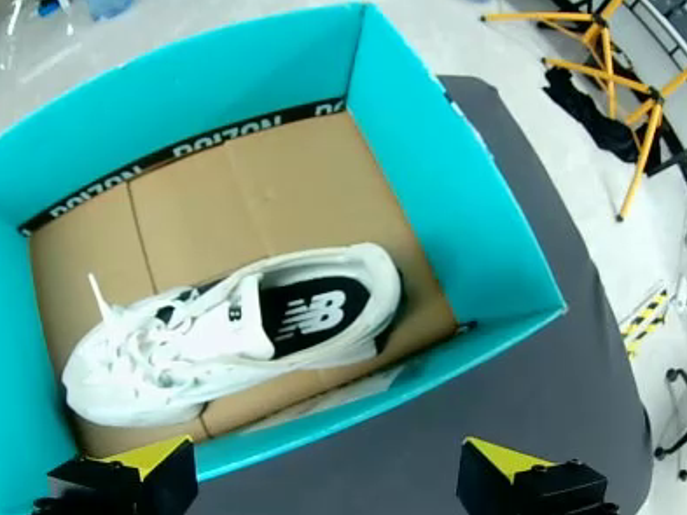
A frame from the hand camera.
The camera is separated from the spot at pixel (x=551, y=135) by 1512 millimetres.
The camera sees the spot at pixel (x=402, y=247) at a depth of 359 millimetres.
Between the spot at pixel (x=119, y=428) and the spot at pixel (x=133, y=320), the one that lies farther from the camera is the spot at pixel (x=119, y=428).
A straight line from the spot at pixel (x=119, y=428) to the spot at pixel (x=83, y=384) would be 73 millimetres long.
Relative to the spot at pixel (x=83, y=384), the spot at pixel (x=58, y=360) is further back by 52 millimetres.
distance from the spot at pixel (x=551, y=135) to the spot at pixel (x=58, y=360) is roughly 1908 millimetres
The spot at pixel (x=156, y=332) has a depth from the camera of 226 millimetres.
